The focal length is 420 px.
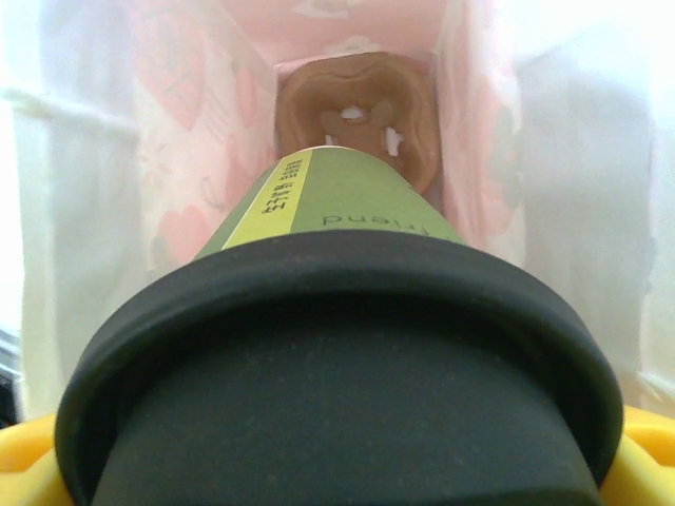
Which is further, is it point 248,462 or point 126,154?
point 126,154

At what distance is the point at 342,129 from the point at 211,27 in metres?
0.131

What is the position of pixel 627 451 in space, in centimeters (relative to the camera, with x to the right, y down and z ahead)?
(4.5, 3.0, 6.2)

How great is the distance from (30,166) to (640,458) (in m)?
0.138

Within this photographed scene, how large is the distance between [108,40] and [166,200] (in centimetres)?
5.6

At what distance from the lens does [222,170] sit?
0.660ft

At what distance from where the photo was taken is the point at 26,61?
10.0 cm

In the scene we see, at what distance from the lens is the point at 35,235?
0.341ft

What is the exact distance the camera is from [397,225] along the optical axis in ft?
0.220

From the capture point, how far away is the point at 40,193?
0.343 ft

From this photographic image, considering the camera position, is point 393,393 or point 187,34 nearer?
point 393,393

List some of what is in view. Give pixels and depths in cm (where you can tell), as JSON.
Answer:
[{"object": "lid", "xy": [338, 369], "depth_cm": 4.8}, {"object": "brown ring-shaped pastry", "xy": [359, 111]}]

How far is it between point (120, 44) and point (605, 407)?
15.4 centimetres

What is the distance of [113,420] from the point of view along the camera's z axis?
2.41 inches

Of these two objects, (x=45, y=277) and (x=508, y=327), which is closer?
(x=508, y=327)

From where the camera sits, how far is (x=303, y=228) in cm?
6.4

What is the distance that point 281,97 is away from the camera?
273 mm

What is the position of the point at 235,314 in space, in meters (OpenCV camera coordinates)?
(-0.013, 0.008, 0.055)
